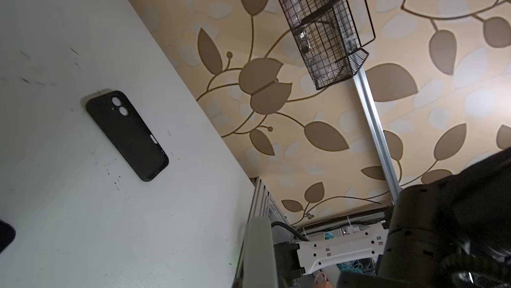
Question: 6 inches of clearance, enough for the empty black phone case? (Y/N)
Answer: Y

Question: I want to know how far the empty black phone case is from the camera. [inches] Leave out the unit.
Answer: 15.3

